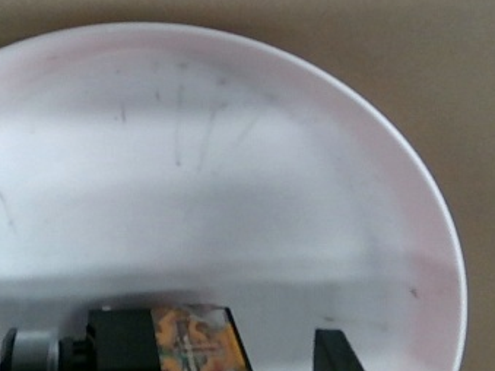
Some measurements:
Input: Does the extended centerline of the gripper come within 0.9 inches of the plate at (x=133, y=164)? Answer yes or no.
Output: No
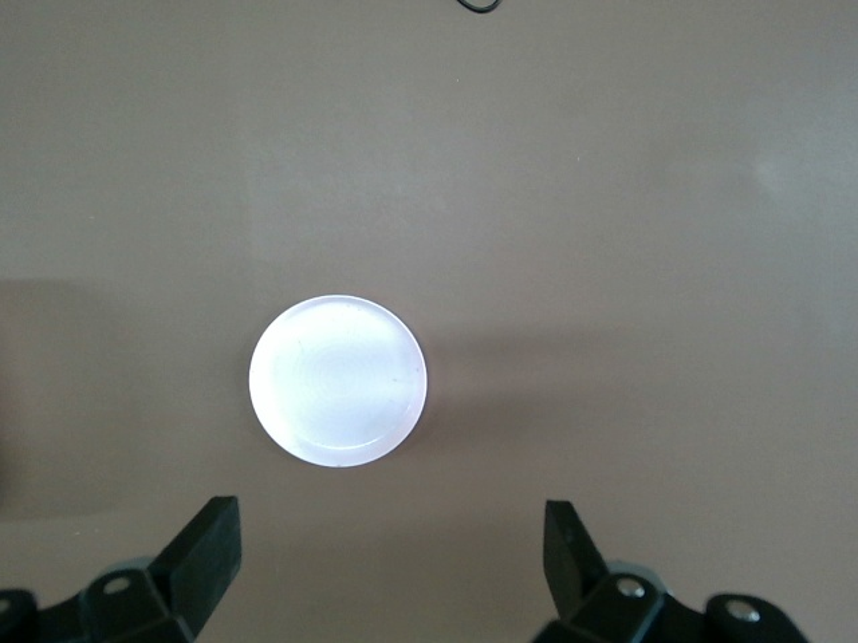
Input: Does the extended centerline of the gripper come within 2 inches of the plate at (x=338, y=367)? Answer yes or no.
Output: No
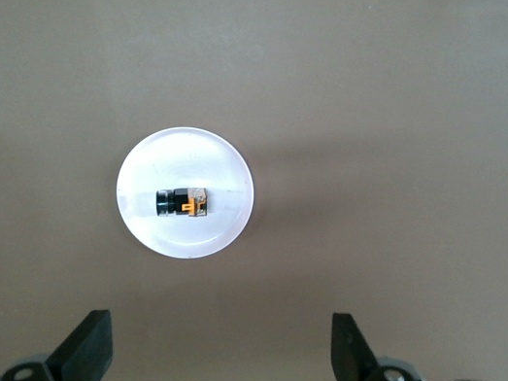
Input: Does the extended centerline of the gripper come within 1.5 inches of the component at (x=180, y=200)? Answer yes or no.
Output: No
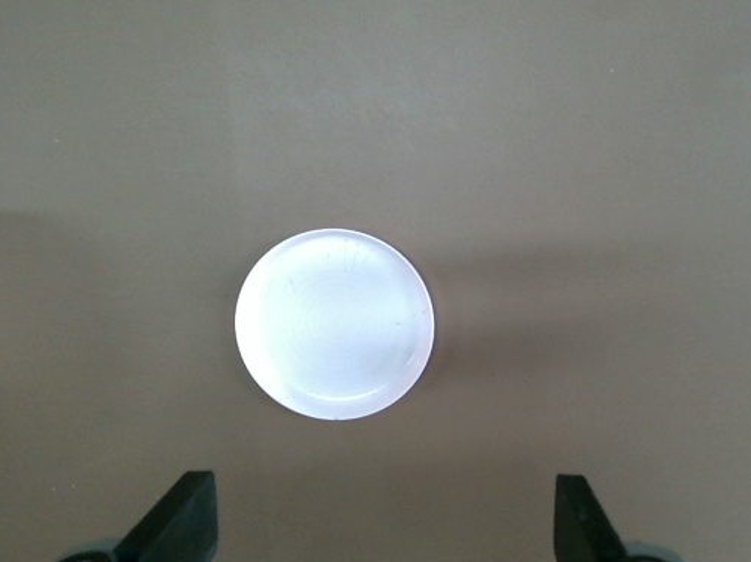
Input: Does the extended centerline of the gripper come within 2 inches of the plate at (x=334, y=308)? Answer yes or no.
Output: No
